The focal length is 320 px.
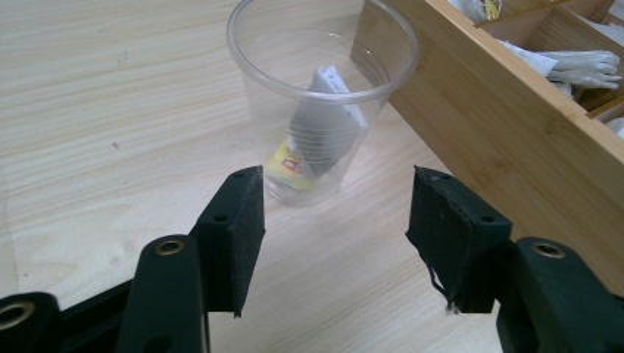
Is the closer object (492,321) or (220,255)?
(220,255)

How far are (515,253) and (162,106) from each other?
0.703 ft

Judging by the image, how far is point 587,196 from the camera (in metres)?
0.14

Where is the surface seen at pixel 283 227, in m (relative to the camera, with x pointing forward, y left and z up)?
(0.176, 0.016, -0.028)

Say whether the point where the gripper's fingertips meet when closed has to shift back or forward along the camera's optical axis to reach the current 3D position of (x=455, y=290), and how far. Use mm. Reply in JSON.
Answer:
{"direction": "back", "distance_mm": 35}

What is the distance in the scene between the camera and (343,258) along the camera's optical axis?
0.17 metres

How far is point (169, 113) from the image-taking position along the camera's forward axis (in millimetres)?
211

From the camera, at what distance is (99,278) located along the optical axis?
152mm

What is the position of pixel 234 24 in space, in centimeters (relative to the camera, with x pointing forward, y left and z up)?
(11.5, 2.8, 5.5)

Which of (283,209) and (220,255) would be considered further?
(283,209)

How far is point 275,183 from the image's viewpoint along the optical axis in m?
0.17

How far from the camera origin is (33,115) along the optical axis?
0.20 meters

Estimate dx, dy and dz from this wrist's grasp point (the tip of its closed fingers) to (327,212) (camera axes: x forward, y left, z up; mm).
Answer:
(71, 1, -13)

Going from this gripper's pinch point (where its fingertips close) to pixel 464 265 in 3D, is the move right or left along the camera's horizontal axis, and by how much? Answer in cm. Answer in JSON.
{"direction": "right", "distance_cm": 2.7}

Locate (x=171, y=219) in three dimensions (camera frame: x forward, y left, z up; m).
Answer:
(0.172, 0.076, -0.023)

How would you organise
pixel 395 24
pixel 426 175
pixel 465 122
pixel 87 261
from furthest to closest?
pixel 465 122 → pixel 87 261 → pixel 395 24 → pixel 426 175

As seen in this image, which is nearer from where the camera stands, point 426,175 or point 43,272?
point 426,175

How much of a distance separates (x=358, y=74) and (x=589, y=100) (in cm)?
15.0

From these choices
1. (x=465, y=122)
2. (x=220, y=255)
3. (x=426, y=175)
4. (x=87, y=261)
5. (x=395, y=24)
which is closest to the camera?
(x=220, y=255)

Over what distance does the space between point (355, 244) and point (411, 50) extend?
0.334ft

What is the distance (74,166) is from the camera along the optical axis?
0.598 ft

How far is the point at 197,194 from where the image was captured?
181 millimetres

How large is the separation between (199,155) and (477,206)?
0.531ft

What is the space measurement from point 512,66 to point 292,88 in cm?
11.9

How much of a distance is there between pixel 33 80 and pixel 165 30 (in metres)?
0.10

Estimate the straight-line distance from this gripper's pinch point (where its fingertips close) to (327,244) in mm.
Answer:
67

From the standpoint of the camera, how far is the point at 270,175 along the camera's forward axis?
164mm
